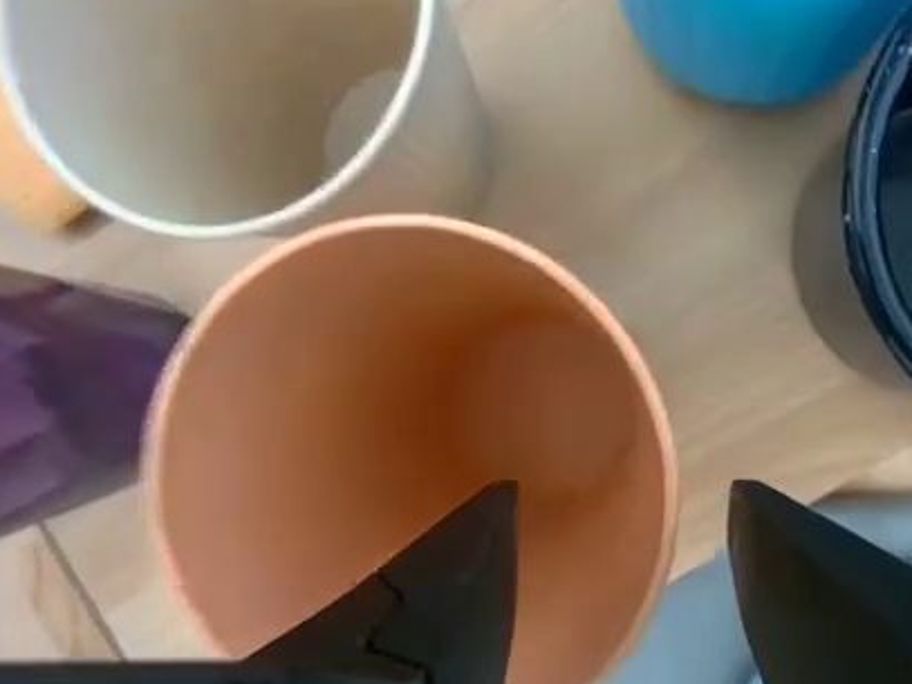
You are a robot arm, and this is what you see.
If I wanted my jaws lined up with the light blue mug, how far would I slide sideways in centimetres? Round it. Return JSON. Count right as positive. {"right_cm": 3}
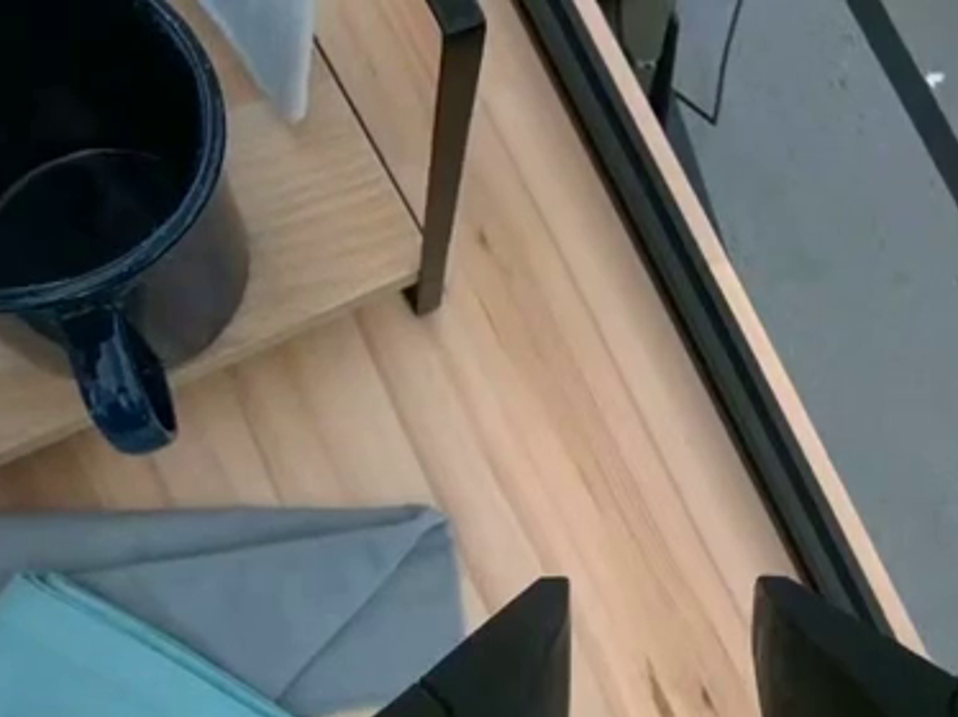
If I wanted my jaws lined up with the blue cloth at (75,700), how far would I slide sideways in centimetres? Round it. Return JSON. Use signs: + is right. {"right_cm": -19}
